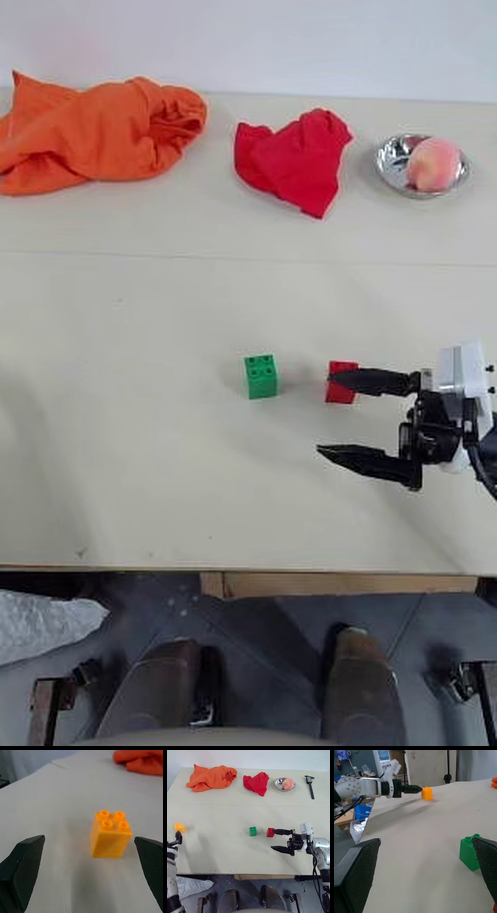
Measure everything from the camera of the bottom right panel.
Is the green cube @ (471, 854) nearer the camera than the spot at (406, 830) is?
Yes.

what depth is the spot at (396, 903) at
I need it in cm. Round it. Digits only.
17

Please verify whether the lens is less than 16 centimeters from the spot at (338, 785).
No.

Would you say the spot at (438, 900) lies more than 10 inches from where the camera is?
No.

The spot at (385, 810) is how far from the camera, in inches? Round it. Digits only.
18

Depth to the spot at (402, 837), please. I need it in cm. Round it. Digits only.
30

